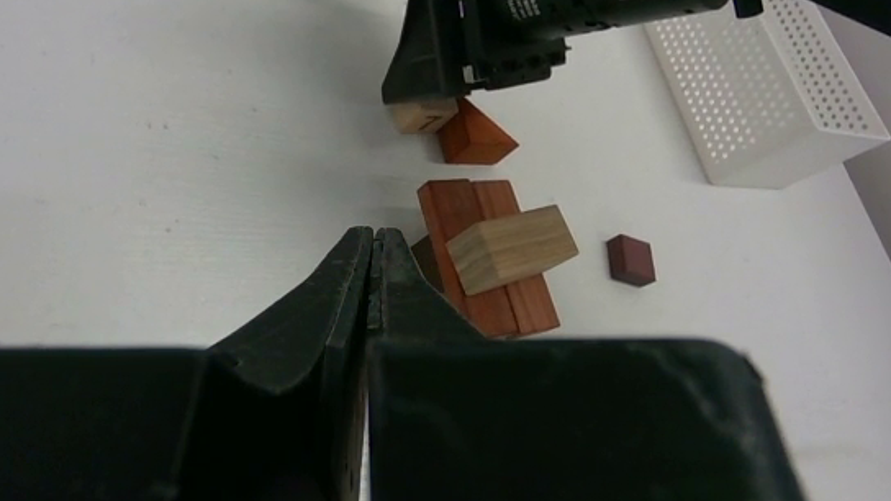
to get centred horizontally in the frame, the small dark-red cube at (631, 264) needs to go left.
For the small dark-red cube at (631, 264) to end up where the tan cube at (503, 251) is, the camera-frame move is 10.9 centimetres left, 2.5 centimetres up and 13.0 centimetres back.
